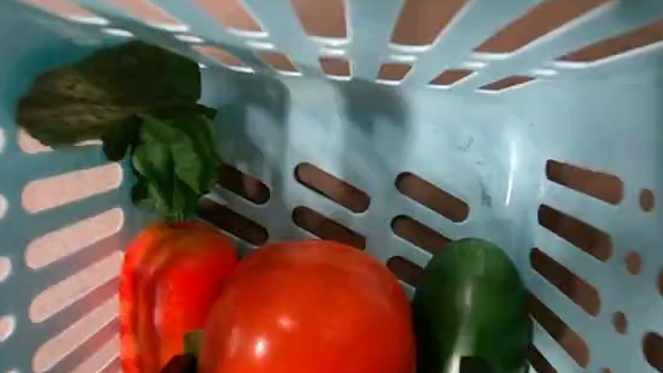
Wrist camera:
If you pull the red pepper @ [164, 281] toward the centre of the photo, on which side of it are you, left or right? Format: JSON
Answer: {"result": "right"}
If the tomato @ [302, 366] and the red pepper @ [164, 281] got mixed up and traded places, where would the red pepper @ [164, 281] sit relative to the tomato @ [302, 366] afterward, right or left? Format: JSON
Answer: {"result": "right"}
